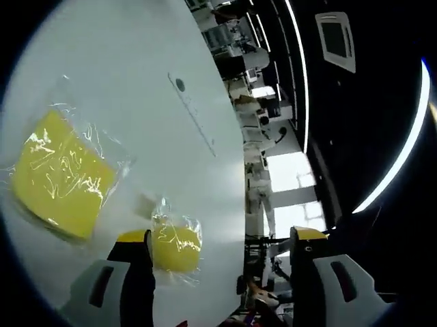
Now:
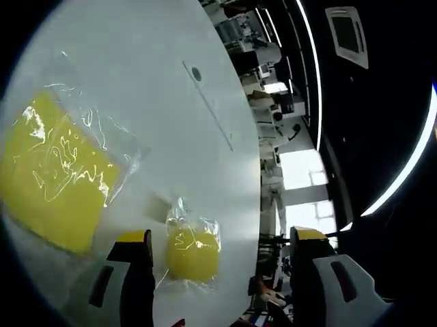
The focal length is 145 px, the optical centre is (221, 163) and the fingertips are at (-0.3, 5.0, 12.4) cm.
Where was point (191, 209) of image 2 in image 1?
[173, 208]
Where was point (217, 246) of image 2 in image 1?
[198, 242]
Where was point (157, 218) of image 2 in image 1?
[144, 215]
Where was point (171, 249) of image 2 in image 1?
[155, 242]
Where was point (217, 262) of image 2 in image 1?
[200, 258]
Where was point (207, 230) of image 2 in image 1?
[188, 227]
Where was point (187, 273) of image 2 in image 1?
[170, 265]
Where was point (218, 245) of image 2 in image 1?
[199, 241]
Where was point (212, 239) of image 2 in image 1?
[193, 235]
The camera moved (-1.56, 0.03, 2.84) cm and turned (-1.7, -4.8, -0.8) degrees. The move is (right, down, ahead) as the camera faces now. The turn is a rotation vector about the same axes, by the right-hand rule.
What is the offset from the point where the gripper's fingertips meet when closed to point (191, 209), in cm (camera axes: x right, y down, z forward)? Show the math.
In image 1: (173, 208)
Lens distortion: small
Corrected for the turn = (173, 208) rotated by (1.7, 4.8, 0.8) degrees = (186, 202)
Shift in y = 202 − 209 = -7 px, too small to triangulate
Depth ≈ 21.4 cm
Right of the camera ≈ -4.7 cm
Down from the camera ≈ 7.1 cm
Offset = (right, down, depth) − fingertips = (-4.7, 7.1, 21.4) − (-0.3, 5.0, 12.4) = (-4.4, 2.1, 9.0) cm
If I closed now, would that point be between the fingertips? no
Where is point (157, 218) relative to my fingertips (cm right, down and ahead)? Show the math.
In image 1: (144, 215)
Lens distortion: too large to triangulate
Depth ≈ 15.0 cm
Right of the camera ≈ -7.5 cm
Down from the camera ≈ 6.5 cm
Offset = (right, down, depth) − fingertips = (-7.5, 6.5, 15.0) − (-0.3, 5.0, 12.4) = (-7.2, 1.5, 2.6) cm
If I closed now, would that point be between the fingertips? no
